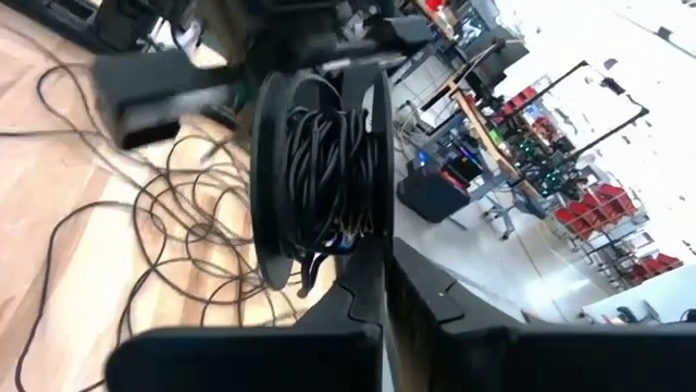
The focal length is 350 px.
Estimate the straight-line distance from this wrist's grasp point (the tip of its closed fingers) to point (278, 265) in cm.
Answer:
3.6

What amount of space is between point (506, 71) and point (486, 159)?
1.16 m

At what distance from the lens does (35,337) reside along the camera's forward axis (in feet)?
0.79

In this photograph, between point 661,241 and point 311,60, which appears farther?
point 661,241

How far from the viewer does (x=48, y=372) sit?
0.767 feet

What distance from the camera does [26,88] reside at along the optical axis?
1.107ft

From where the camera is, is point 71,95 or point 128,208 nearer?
point 128,208

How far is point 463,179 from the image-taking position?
3.00 m

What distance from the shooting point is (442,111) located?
12.783 feet

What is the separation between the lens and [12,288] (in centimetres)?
24.6

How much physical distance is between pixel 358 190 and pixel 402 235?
2.43m

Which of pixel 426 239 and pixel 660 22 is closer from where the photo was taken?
pixel 426 239

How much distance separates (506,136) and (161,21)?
11.332 feet

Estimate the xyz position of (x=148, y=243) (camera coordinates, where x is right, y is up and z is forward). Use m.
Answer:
(-0.191, -0.049, 0.335)

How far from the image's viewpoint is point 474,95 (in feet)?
12.03

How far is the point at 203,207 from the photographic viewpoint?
1.331ft

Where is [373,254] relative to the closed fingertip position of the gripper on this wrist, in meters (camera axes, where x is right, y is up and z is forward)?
(-0.004, 0.003, -0.022)

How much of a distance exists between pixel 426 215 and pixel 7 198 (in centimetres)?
281.2

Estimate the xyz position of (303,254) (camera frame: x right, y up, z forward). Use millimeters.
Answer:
(-14, -21, 117)

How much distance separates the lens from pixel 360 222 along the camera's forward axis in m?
0.11

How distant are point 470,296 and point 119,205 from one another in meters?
0.36

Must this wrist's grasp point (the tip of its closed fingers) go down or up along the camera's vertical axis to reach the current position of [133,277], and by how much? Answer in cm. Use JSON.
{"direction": "down", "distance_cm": 5.6}

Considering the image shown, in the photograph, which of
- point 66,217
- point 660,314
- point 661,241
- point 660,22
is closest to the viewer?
point 66,217

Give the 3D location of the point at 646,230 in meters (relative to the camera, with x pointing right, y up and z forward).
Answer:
(3.749, -0.470, 4.325)

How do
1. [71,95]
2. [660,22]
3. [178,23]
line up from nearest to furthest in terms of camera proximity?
[71,95] < [178,23] < [660,22]

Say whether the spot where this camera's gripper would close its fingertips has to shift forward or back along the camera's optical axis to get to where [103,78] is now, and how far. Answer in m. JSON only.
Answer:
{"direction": "forward", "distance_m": 0.021}

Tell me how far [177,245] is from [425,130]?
11.948ft
